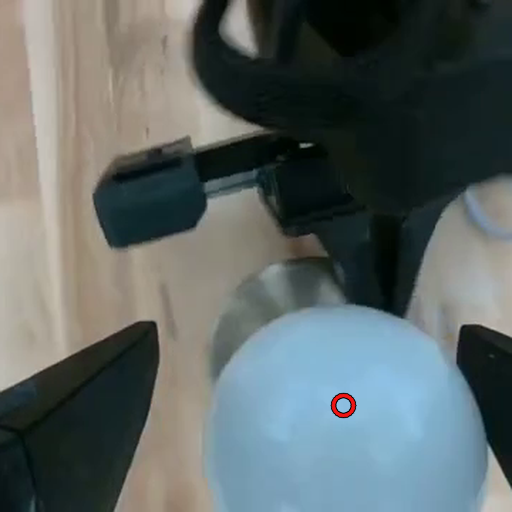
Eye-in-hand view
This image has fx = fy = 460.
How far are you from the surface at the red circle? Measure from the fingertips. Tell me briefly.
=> 0.9 in away.
